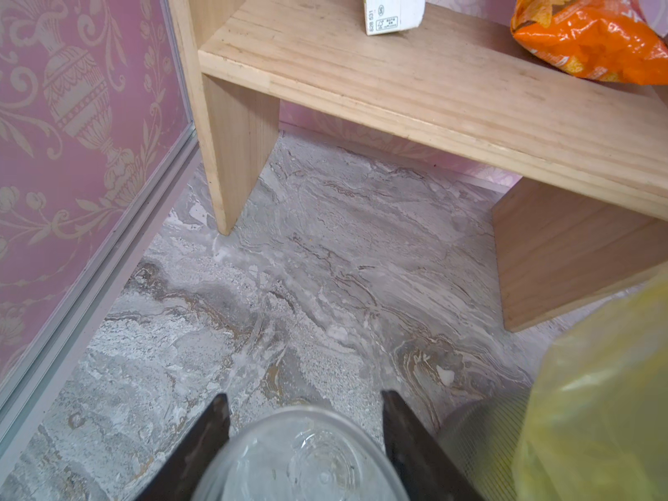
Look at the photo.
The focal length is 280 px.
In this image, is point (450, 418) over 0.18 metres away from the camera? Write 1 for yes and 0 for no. 1
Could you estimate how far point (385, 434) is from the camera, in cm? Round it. Approximately 10 centimetres.
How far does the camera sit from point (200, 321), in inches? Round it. About 12 inches from the camera.
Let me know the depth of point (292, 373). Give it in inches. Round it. It's 12 inches away.
